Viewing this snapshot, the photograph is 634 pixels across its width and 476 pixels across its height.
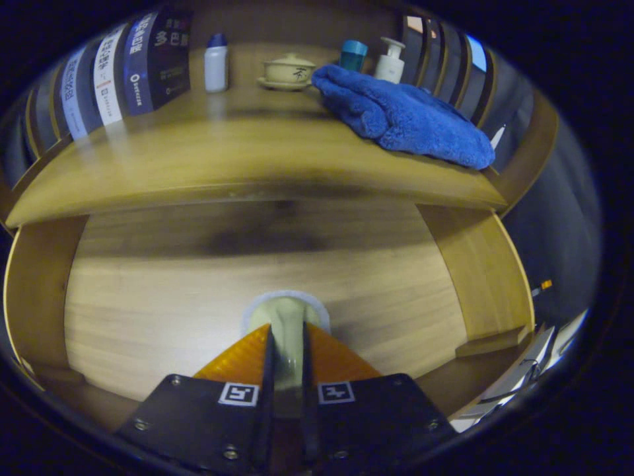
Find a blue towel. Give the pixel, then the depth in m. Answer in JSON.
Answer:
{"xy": [404, 116], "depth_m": 0.124}

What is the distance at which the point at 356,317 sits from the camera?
194 mm

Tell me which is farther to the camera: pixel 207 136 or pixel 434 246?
pixel 434 246

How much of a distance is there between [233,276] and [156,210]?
150 mm

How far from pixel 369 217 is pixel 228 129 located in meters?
0.202

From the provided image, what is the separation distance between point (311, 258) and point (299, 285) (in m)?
0.037

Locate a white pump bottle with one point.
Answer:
(389, 61)

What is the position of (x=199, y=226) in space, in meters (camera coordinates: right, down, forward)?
(-0.131, -0.016, 0.216)

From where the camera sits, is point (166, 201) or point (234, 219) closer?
point (166, 201)

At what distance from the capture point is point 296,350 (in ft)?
0.382

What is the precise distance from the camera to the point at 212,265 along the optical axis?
194mm

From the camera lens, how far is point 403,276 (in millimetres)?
233

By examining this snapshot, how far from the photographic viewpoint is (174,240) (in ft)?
0.654

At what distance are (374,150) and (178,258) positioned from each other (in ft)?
0.710

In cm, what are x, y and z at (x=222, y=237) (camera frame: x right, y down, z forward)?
(-9.9, -0.1, 21.4)

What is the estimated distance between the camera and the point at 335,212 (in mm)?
267

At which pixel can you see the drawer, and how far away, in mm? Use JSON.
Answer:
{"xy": [193, 291], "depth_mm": 175}

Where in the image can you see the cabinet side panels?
(37, 291)

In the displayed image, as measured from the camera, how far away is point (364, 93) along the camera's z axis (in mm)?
136

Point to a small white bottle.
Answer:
[216, 64]

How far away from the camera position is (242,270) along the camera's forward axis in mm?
198

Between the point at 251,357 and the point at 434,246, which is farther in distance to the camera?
the point at 434,246

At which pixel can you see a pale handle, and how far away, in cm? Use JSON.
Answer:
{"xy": [285, 314], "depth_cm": 14.3}
